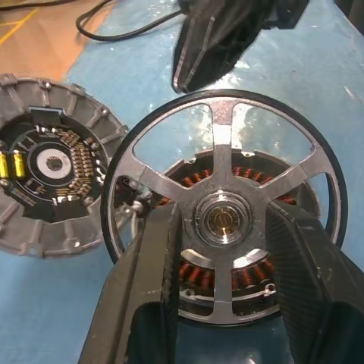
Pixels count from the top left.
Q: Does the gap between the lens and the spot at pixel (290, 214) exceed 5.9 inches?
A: No.
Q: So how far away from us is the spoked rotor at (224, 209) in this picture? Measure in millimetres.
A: Around 101 millimetres.
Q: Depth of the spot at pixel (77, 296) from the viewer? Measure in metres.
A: Around 0.165 metres.
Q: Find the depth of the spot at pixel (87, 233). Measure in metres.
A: Around 0.141 metres.
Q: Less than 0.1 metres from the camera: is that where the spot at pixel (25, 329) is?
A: No.
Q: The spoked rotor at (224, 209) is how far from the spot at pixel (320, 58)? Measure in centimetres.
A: Around 28.3 centimetres.
